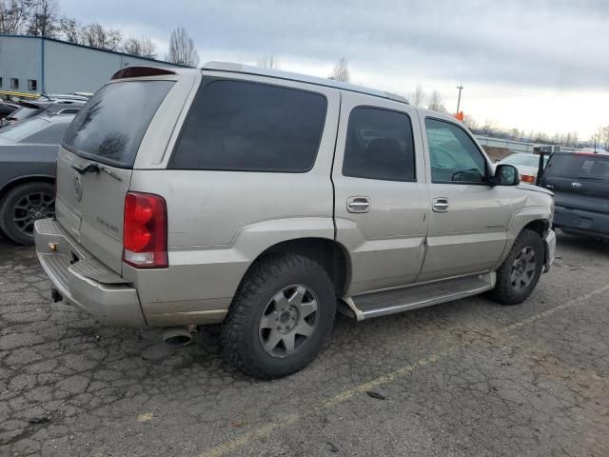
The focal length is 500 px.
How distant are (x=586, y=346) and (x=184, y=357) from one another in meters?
3.46

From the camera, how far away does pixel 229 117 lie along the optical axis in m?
2.96

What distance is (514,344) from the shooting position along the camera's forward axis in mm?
4281

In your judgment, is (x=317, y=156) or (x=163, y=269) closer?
(x=163, y=269)

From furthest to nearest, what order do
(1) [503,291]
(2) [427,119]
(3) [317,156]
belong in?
(1) [503,291]
(2) [427,119]
(3) [317,156]

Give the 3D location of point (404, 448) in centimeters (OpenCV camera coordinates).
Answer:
(55, 122, 274)

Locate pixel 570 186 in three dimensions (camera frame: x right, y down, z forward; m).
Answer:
(4.41, -0.70, 8.23)

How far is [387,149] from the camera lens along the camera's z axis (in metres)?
3.74

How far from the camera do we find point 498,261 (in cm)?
481

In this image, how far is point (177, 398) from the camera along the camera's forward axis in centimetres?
306

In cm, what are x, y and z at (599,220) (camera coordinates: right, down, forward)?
(463, -13, 780)

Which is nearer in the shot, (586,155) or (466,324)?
(466,324)

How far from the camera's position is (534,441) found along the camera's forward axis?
9.53ft

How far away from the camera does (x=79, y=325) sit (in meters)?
3.93

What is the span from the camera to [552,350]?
421 centimetres

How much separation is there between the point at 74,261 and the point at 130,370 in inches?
32.8

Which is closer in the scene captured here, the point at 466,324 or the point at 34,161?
the point at 466,324

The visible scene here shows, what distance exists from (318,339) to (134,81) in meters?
2.15

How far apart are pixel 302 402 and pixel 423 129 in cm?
230

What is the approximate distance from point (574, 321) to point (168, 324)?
4.11 m

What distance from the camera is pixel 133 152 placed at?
2764mm

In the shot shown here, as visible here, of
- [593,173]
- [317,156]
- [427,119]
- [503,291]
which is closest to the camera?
[317,156]

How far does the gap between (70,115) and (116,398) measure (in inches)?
184
